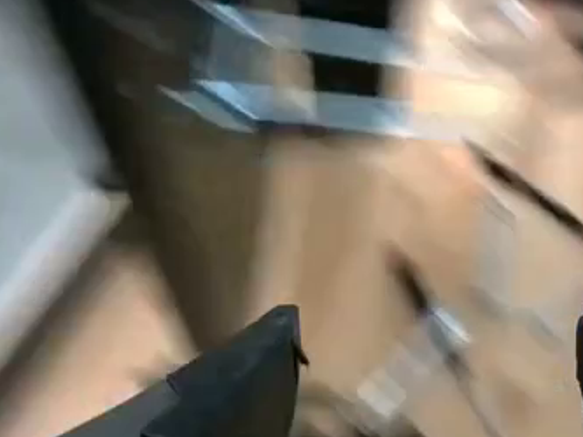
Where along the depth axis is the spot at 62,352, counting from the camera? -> 43.3 cm
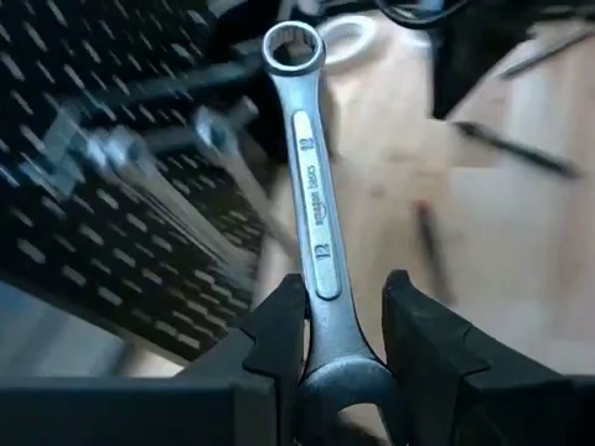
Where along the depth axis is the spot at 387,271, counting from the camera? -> 37.7 cm
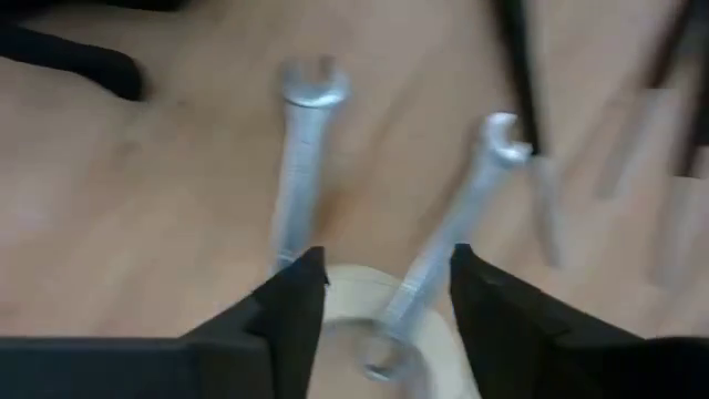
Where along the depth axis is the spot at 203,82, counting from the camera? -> 13.7 cm
